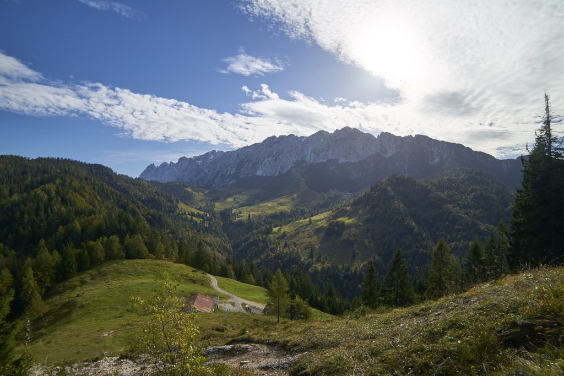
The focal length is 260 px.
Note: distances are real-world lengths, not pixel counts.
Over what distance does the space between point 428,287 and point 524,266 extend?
43608 mm

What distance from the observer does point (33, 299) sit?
63375mm

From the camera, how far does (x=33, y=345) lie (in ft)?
149

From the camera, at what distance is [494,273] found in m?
49.4

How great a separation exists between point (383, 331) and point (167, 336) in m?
15.1

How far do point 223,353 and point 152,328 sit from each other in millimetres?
16684

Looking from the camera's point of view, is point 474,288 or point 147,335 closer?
point 147,335

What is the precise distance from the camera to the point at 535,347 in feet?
24.8

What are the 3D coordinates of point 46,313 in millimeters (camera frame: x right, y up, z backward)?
(-56655, -30216, -62125)

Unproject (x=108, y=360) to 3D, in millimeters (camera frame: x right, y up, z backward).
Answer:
(-19812, -19781, -29531)

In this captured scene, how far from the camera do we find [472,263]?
65688mm

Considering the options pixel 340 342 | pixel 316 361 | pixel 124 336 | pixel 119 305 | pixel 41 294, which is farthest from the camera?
pixel 41 294

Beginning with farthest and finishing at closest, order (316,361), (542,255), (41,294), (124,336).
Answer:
(41,294) → (124,336) → (542,255) → (316,361)

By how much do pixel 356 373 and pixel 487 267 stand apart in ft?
218

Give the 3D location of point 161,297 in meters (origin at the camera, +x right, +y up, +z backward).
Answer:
(-6.15, -5.54, -13.12)

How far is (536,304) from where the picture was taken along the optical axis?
965 centimetres

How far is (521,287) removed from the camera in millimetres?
15273

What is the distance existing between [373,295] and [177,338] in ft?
194

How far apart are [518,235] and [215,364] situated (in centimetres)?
4820

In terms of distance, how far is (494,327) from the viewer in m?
9.98

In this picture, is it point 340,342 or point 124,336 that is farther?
point 124,336

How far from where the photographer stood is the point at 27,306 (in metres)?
64.6

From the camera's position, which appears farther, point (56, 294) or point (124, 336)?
point (56, 294)
